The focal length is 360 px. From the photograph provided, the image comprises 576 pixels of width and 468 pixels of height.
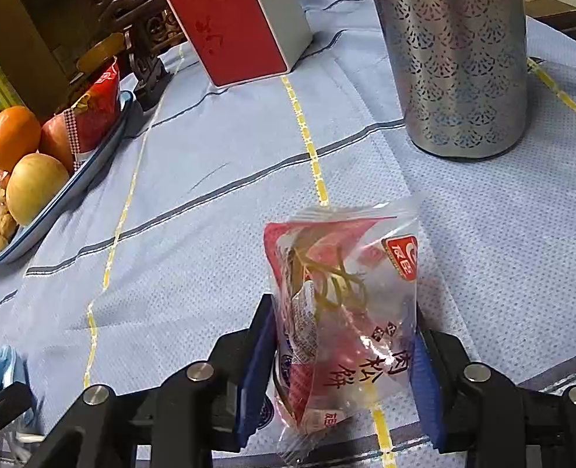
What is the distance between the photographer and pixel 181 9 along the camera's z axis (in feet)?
0.93

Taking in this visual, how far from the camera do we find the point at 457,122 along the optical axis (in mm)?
150

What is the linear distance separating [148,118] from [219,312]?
311 millimetres

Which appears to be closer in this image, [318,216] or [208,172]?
[318,216]

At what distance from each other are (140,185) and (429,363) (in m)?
0.27

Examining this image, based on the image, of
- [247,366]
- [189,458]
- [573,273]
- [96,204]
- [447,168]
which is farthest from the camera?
[96,204]

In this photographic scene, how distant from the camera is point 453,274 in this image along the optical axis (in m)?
0.13

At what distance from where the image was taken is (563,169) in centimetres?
13.3

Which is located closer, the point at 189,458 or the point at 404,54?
the point at 189,458

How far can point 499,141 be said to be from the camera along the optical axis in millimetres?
151

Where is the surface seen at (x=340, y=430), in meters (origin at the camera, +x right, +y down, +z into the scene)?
(0.016, 0.070, 0.113)

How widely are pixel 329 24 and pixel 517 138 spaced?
0.29 metres

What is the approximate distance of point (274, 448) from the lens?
118 millimetres

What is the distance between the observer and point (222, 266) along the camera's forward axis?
0.616 feet

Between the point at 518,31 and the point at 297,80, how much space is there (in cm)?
20.7

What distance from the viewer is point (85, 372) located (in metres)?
0.18

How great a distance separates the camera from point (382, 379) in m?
0.10

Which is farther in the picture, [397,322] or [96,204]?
[96,204]

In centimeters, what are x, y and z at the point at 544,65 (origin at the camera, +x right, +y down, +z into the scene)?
(15.0, -10.1, 15.6)

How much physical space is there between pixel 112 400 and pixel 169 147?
0.899 ft

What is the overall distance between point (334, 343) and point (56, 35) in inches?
113.81

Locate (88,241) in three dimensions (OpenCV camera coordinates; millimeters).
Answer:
(-167, 8, 266)

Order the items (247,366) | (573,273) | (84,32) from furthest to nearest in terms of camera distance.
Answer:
(84,32) > (573,273) > (247,366)
